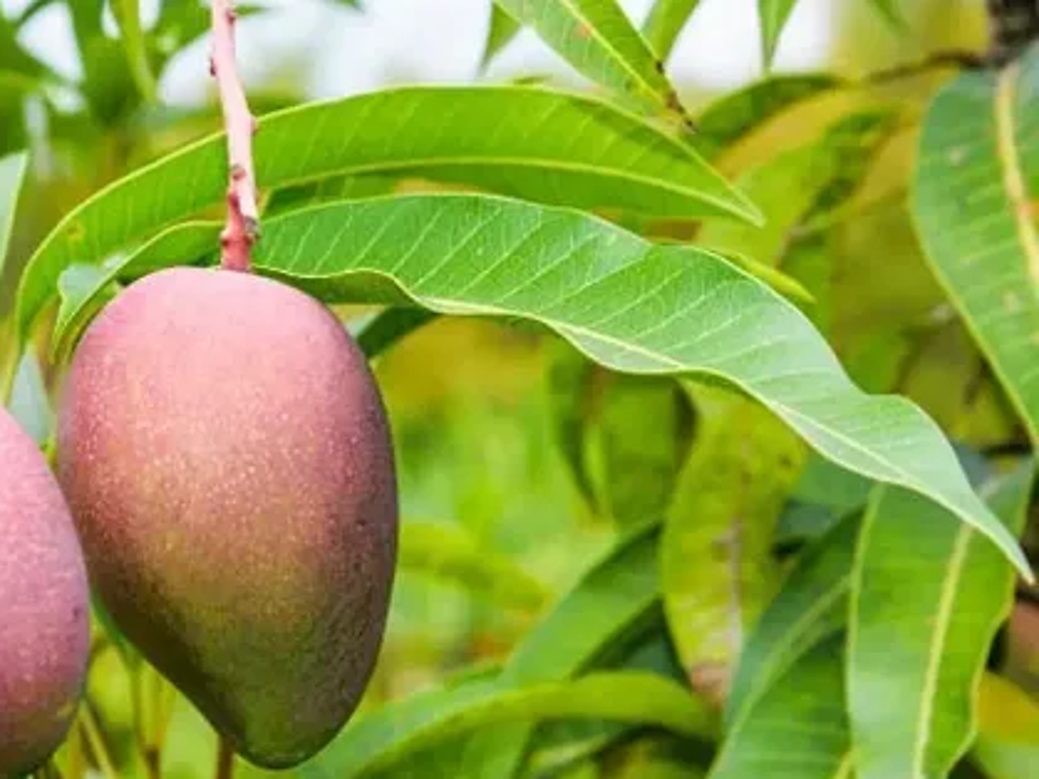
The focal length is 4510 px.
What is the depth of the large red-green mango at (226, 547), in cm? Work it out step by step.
Endpoints: (254, 273), (254, 765)
Actual size ≈ 10.3 cm
Size in the image = 765 - 273 = 492 px
Depth = focal length × actual size / size in the image = 4510 × 10.3 / 492 = 94.4 cm
